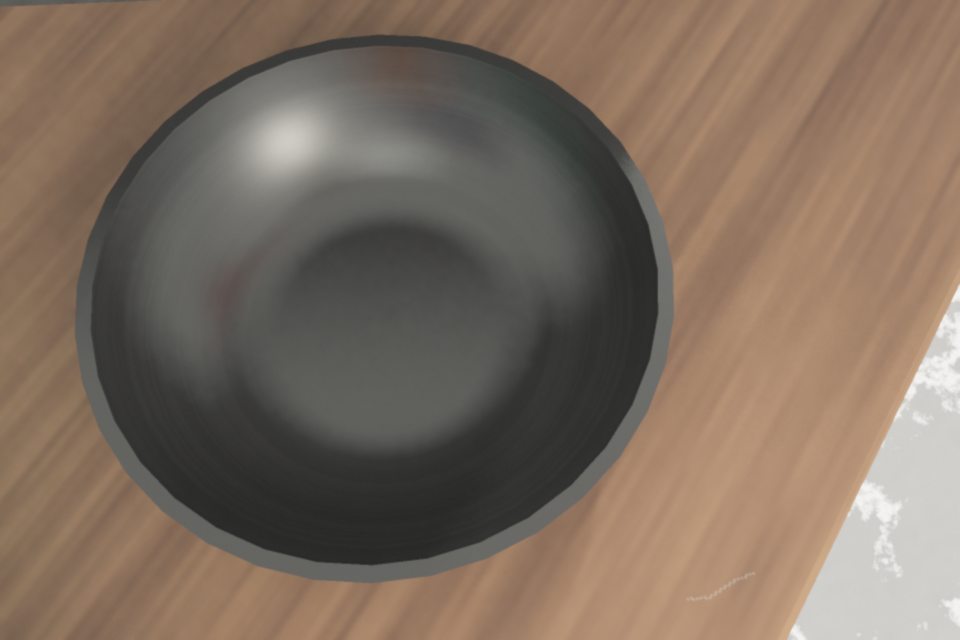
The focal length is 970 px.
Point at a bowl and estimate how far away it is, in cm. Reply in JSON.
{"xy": [374, 308], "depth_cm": 21.3}
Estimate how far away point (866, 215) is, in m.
0.225
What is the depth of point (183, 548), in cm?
19.7
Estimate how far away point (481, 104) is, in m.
0.213
